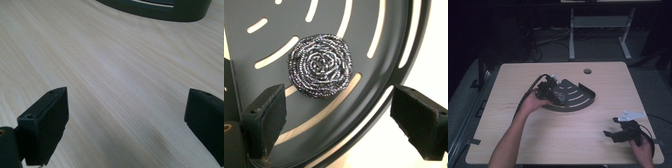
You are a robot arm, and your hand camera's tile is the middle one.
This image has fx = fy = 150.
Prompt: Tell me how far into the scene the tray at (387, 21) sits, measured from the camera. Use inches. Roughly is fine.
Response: Estimated at 7 inches.

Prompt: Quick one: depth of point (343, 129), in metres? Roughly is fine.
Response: 0.16 metres.

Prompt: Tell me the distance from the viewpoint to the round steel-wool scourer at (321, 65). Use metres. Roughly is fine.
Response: That's 0.12 metres.

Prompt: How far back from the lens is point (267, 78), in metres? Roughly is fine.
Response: That's 0.16 metres.

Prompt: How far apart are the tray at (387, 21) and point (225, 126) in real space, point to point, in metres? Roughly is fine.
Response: The distance is about 0.19 metres.

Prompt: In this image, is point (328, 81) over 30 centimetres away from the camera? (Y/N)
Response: N

